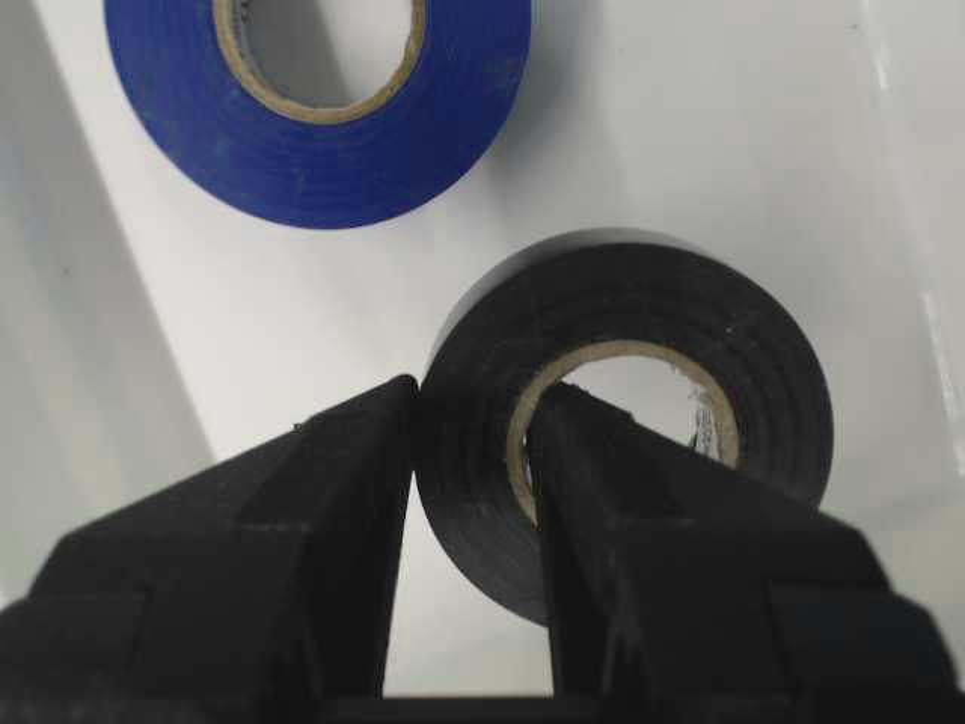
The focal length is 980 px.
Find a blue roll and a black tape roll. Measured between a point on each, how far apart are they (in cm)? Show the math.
Blue roll: at (318, 136), depth ≈ 17.7 cm
Black tape roll: at (634, 294), depth ≈ 14.3 cm
Offset in the image plane ≈ 6.0 cm
Depth offset = 17.7 - 14.3 = 3.4 cm
Distance = √(offset in the image plane² + depth offset²) = √(6.0² + 3.4²) = 6.9 cm
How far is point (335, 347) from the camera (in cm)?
20.6
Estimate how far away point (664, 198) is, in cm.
20.5
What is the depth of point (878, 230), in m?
0.210
